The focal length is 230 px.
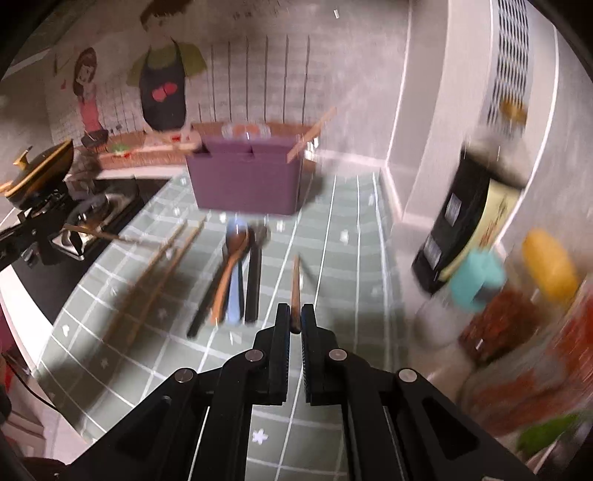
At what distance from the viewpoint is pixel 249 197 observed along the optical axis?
35.1cm

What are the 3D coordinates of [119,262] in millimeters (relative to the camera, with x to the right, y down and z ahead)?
(-280, 18, 283)

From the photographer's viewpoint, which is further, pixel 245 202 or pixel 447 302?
pixel 245 202

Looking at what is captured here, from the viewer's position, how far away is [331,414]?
0.170 m

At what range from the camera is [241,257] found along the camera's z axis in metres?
0.303

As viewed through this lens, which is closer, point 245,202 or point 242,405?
point 242,405

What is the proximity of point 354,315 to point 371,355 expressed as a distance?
5.3 cm

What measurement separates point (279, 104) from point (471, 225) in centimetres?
40.8

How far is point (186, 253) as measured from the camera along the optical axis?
0.310 metres

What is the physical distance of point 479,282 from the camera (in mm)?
147

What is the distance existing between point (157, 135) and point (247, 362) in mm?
649

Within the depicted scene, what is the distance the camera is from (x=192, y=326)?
0.745 ft

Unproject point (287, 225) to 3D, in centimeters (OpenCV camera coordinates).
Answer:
(-1.2, -4.2, 36.0)

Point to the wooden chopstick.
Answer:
(295,285)

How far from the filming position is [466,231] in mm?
195

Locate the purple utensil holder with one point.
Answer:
(246, 177)

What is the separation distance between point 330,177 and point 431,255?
0.971ft

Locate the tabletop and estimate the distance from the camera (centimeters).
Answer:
[333, 259], 31.4 centimeters

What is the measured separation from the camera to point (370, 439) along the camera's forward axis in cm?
4.0

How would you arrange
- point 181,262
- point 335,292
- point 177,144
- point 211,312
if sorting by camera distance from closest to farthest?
point 211,312
point 335,292
point 181,262
point 177,144
